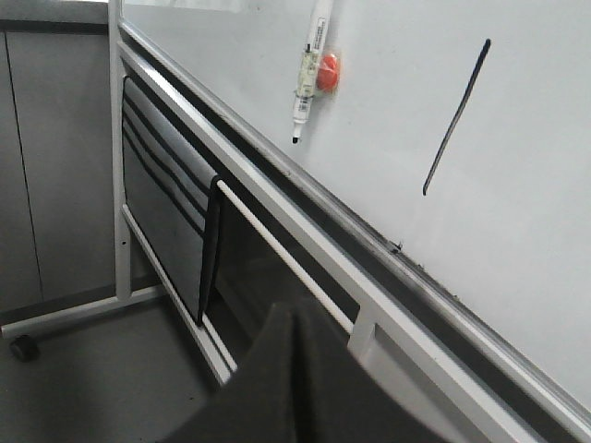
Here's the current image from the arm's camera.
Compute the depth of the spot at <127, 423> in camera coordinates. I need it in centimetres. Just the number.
105.5
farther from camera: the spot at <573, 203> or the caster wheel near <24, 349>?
caster wheel near <24, 349>
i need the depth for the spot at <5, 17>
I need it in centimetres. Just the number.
76.4
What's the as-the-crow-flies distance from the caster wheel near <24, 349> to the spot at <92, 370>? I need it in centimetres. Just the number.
17.2
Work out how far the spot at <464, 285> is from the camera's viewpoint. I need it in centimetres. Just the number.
31.0
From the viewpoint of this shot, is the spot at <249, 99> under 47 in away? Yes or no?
yes
